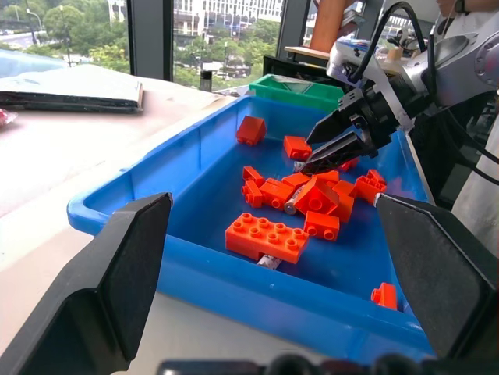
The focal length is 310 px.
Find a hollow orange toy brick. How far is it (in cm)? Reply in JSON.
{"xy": [252, 236], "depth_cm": 23.5}
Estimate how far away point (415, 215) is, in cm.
8.2
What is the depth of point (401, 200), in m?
0.092
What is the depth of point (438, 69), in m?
0.273
